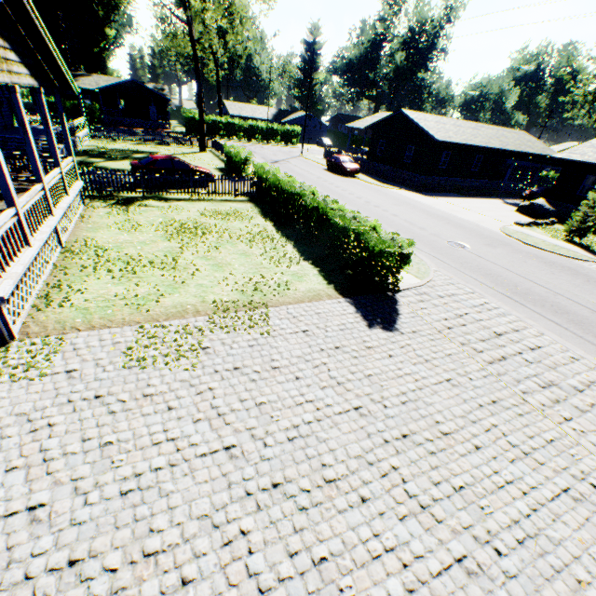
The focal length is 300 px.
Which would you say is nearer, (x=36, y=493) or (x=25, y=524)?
(x=25, y=524)

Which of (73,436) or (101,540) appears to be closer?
(101,540)

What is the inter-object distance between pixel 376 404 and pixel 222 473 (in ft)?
10.3

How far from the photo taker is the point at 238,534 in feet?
12.7

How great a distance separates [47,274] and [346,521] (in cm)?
965

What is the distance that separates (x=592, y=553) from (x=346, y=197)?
838 inches

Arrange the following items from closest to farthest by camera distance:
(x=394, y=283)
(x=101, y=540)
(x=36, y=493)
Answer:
(x=101, y=540)
(x=36, y=493)
(x=394, y=283)

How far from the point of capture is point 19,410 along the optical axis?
16.3 feet

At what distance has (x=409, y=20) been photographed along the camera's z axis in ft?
228

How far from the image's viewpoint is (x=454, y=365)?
287 inches

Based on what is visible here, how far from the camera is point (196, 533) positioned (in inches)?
151

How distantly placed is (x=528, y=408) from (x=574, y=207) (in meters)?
28.8

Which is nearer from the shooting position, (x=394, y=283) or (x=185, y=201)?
(x=394, y=283)

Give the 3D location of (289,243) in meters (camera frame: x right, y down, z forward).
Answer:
(-0.38, -2.36, 12.92)

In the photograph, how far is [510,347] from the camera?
8.12 m

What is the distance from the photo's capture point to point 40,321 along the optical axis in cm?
684

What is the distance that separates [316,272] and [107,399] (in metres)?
7.35

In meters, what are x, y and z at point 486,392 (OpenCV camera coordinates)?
(4.20, 2.11, 6.64)

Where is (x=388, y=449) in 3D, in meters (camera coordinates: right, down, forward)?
(1.57, 2.62, 5.17)

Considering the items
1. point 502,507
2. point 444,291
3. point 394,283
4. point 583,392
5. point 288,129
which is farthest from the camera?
point 288,129

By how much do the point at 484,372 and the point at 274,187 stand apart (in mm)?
14199

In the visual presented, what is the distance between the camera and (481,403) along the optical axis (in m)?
6.34

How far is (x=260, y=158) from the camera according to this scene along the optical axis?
35125 mm
